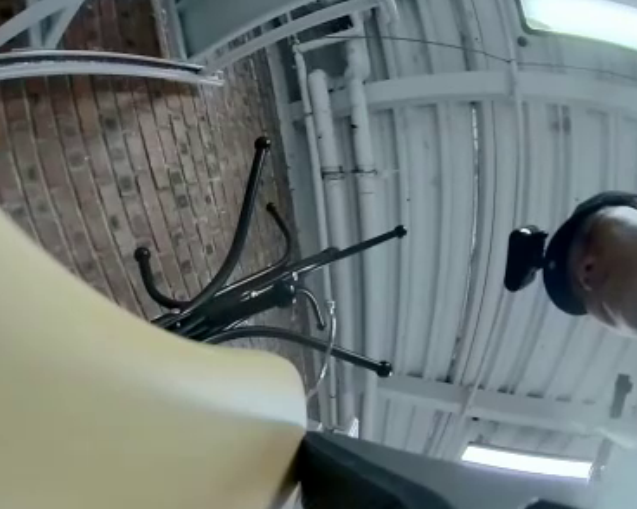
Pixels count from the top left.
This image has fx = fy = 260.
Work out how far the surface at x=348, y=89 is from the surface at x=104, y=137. Roughly 101.8cm.
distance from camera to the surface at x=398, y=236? Roughly 46.8cm.
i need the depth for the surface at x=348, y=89 Roughly 115.2cm.
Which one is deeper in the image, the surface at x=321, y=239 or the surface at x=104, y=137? The surface at x=321, y=239.
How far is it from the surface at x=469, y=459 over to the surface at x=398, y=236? Roughly 210.1cm.
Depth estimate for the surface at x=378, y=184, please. Roughly 164.6cm.
